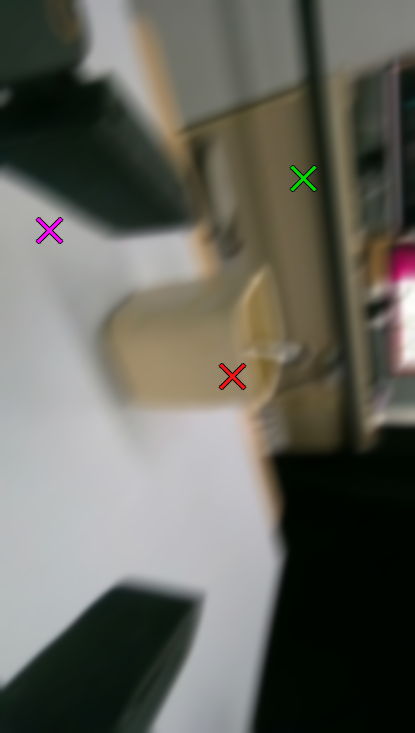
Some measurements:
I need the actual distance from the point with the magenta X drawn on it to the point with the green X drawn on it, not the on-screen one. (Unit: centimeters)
around 126.1 cm
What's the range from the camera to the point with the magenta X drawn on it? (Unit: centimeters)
around 23.6 cm
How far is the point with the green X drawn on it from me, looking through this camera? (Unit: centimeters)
around 128.2 cm
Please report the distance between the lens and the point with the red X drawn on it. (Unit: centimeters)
around 24.9 cm
